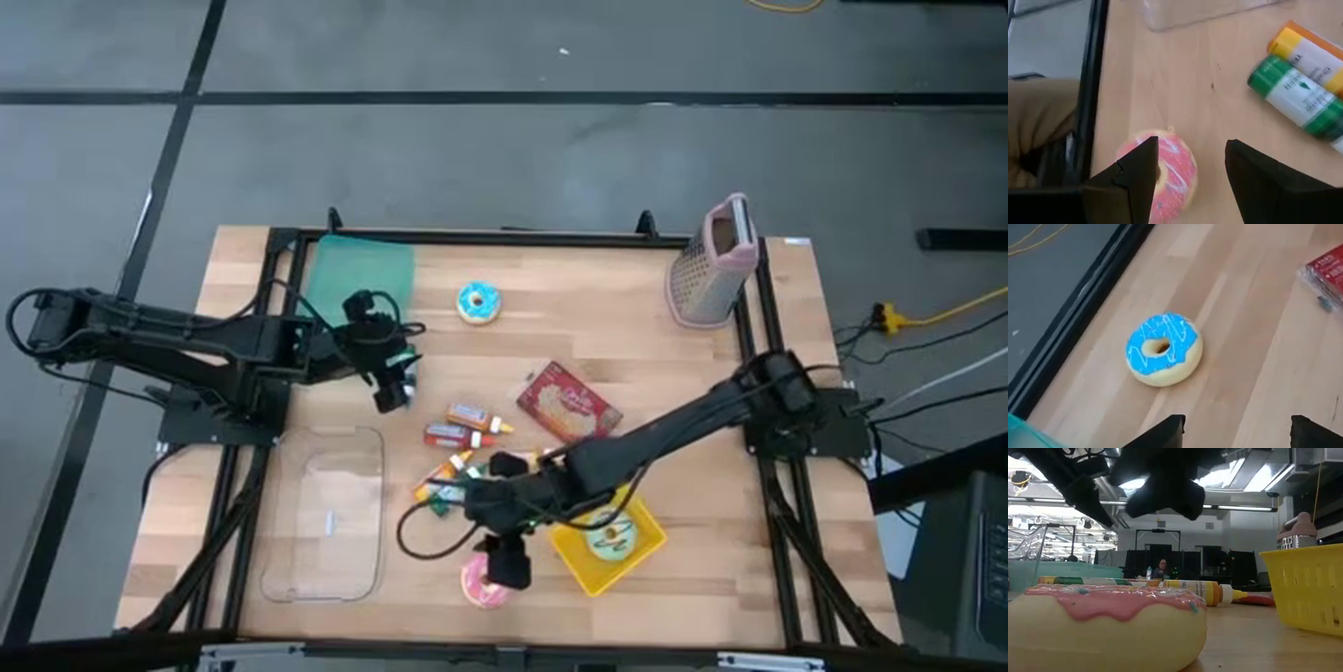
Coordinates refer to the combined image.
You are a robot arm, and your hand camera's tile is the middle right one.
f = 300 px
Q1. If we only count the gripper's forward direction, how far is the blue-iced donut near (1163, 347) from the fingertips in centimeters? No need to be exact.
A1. approx. 21 cm

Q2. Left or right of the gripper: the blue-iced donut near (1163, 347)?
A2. left

